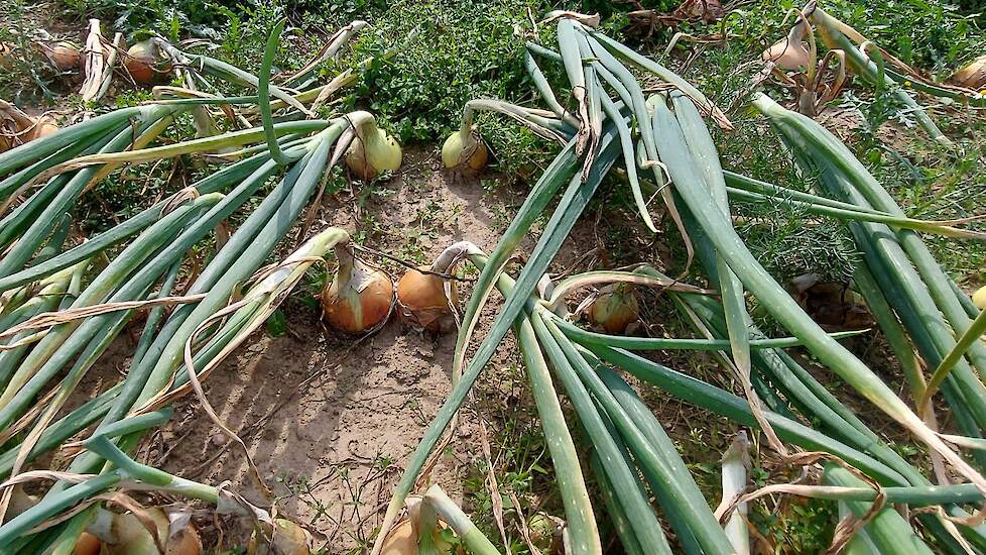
extra camera distance the spot at <931, 16> compared to the onion seen at <432, 292> (metres) = 0.315
the onion bulb seen at <356, 295> depth (metres) = 0.865
camera range gap the spot at <421, 196> over the spot at <340, 354> (metres) = 0.169
dist the onion bulb seen at <356, 295> to the onion seen at <432, 292> (metres) = 0.083
the spot at <210, 333> z-depth (metres) = 0.711
dist the spot at <210, 333> to the spot at <340, 354> (metres) = 0.203
the spot at <931, 16> to the spot at <421, 196> straight line (metres) = 0.819
